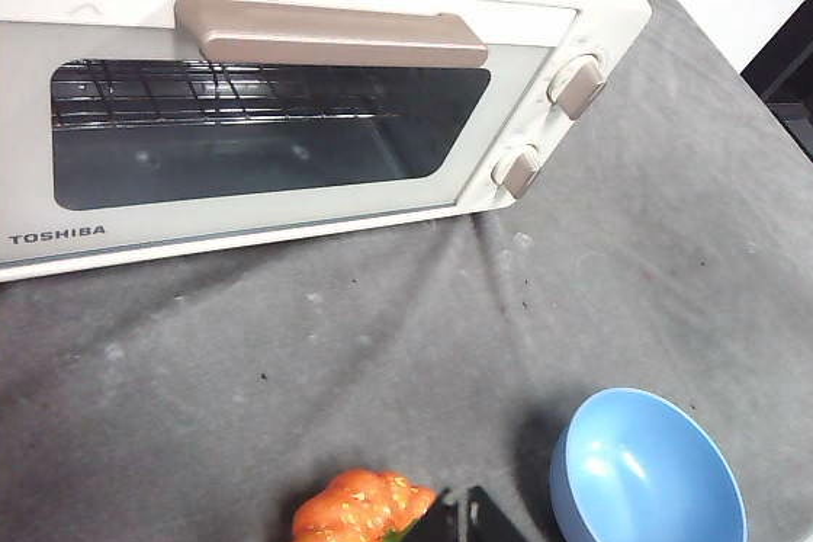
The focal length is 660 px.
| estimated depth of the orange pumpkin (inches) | 13 |
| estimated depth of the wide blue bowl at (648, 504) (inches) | 18 |
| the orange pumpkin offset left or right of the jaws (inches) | left by 2 |
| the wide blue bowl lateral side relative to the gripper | right |
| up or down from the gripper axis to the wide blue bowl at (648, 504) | down |
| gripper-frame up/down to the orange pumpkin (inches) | down by 5 |
